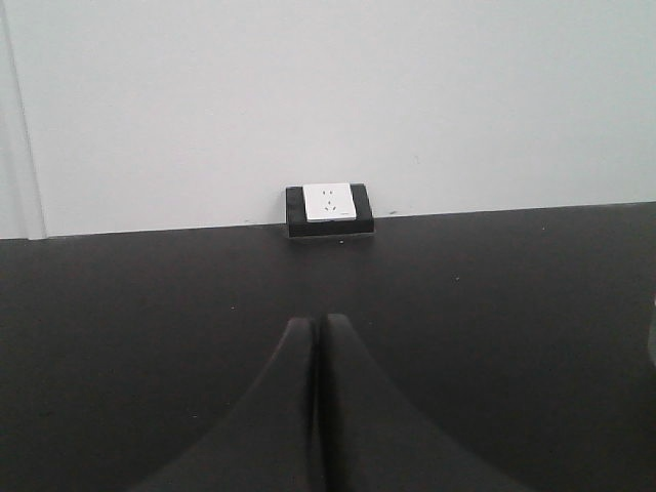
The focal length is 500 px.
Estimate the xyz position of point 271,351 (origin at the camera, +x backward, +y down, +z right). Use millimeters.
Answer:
(-512, 129, -46)

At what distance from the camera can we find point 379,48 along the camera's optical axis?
0.87 meters

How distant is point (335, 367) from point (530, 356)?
45.6cm

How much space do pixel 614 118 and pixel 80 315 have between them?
95.2cm

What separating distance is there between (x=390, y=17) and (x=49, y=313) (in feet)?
2.23

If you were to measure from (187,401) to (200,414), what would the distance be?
0.079 feet

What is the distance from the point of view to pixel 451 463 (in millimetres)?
63

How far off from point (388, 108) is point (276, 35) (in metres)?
0.23

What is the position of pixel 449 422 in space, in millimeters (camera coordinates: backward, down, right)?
(-401, 157, 104)

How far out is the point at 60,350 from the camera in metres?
0.53

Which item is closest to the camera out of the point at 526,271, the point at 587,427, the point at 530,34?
the point at 587,427

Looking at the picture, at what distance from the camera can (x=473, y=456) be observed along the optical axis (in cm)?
6.5

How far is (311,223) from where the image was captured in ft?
2.79

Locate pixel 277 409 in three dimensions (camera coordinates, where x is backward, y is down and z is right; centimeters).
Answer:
(-7.8, 2.8, -0.6)

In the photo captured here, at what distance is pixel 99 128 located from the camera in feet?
2.81

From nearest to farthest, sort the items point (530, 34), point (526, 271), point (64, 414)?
point (64, 414) → point (526, 271) → point (530, 34)

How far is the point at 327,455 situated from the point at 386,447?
0.04 meters

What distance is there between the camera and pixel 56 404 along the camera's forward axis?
1.435ft

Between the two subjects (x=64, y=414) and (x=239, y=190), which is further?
(x=239, y=190)

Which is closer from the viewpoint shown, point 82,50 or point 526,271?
point 526,271

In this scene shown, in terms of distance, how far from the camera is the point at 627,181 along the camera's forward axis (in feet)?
3.25

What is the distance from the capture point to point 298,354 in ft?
0.32

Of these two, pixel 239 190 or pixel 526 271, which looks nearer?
pixel 526 271
